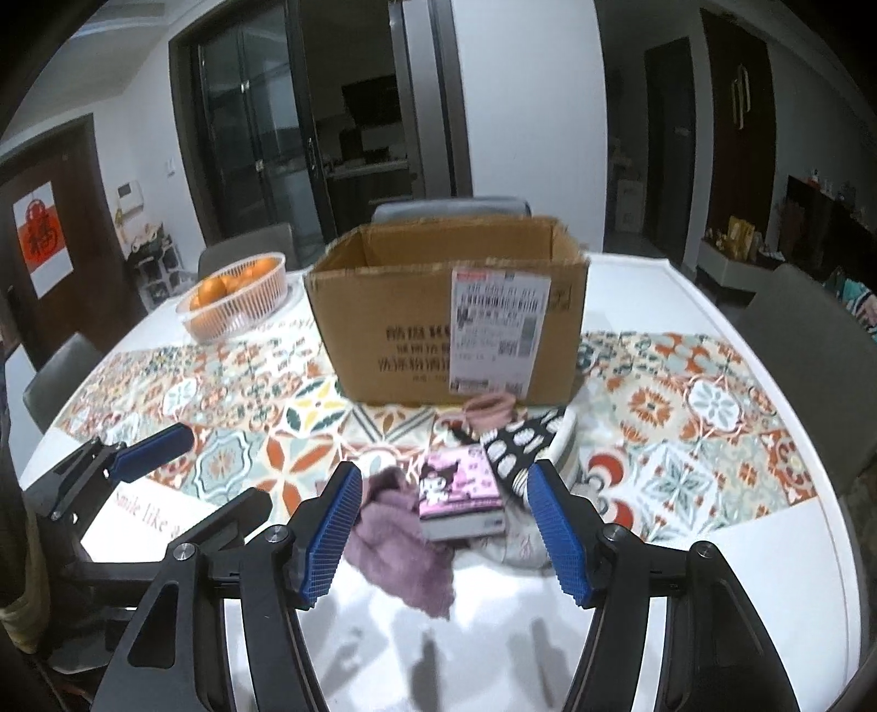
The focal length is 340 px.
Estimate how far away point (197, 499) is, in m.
0.27
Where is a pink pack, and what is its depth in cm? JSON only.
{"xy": [460, 490], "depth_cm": 20.8}
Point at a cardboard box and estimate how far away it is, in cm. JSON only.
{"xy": [444, 323], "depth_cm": 27.1}
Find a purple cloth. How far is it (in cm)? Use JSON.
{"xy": [399, 553], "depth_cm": 21.3}
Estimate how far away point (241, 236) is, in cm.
75.5
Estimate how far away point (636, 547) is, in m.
0.07
